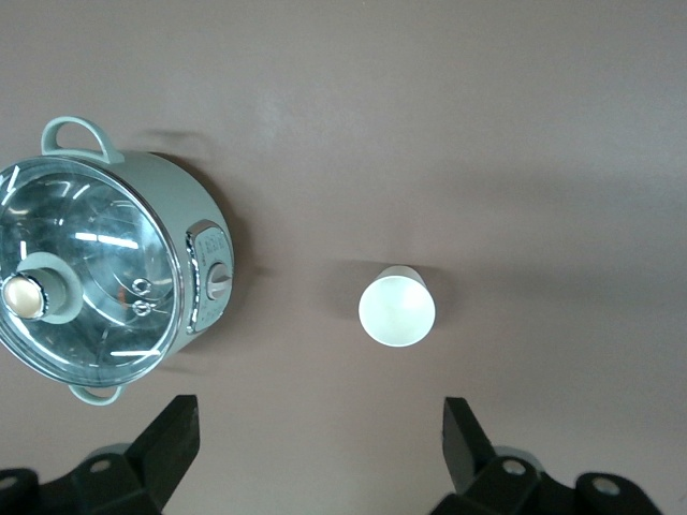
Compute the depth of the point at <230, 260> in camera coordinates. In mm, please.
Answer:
469
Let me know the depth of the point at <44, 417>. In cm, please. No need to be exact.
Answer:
65
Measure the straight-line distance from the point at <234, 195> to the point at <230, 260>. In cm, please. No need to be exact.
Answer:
9
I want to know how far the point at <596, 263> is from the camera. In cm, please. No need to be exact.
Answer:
46
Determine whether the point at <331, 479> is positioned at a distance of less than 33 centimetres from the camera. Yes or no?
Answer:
No
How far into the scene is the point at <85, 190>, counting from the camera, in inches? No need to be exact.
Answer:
17
